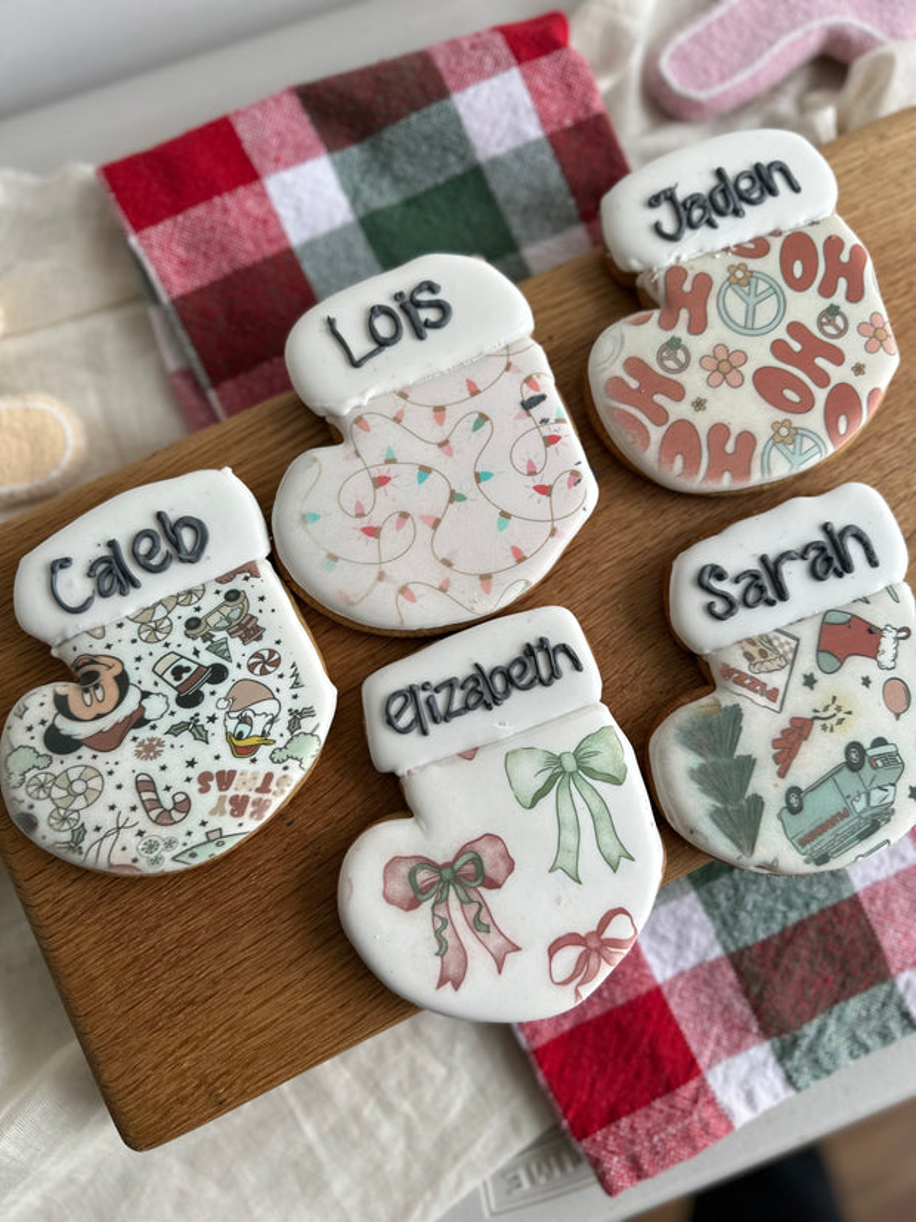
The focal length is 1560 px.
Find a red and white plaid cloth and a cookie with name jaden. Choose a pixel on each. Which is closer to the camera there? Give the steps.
Red and white plaid cloth: at (362, 195), depth ≈ 46.6 cm
Cookie with name jaden: at (739, 316), depth ≈ 38.1 cm
Comparison: 38.1 < 46.6
Closer to the camera: cookie with name jaden
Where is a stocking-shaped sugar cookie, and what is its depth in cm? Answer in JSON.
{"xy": [501, 826], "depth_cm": 36.3}
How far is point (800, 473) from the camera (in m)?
0.38
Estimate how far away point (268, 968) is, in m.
0.37
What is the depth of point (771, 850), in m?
0.37
